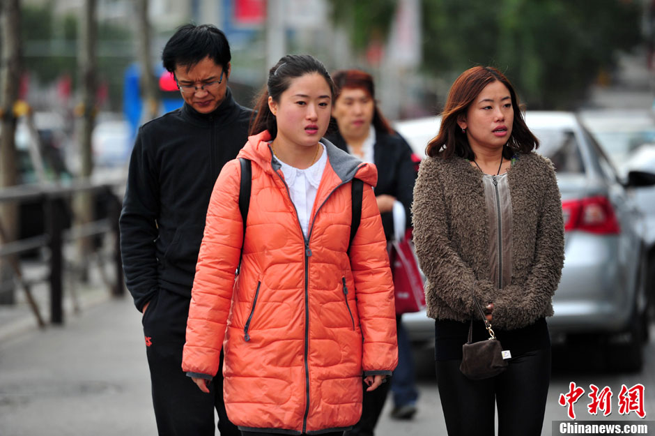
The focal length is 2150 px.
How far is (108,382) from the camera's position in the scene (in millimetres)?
15375

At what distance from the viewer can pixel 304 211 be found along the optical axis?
7195 mm

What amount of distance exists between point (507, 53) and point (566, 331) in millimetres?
47493

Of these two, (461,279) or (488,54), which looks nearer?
(461,279)

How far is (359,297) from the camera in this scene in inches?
285

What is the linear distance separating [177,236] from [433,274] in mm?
1113

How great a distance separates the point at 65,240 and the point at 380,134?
12.8m

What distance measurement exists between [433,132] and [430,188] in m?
7.85

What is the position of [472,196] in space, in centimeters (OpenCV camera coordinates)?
(51, -8, 748)

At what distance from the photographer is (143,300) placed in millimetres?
8148

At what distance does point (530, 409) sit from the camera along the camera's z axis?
24.2 feet

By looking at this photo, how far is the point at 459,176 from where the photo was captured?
7.54m

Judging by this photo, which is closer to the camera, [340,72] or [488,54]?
[340,72]

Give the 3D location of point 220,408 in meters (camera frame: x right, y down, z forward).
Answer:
(-0.41, 0.72, 8.14)

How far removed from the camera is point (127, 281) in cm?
820

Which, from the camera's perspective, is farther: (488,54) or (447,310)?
(488,54)

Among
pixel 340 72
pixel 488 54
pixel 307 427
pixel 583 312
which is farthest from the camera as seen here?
pixel 488 54

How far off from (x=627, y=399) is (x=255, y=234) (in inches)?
245

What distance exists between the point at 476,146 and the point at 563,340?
1074 cm

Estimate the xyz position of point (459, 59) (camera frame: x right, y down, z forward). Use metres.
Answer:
(4.64, -5.56, 75.50)

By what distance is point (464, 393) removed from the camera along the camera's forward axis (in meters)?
7.45

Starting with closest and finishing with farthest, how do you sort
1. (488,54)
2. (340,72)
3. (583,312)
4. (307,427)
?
(307,427)
(340,72)
(583,312)
(488,54)

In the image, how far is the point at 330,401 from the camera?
6984 millimetres
